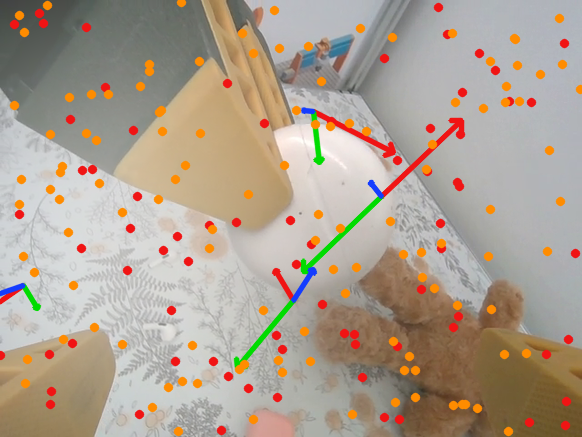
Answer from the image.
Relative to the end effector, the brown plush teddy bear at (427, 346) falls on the right.
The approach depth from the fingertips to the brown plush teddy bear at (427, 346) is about 220 mm.
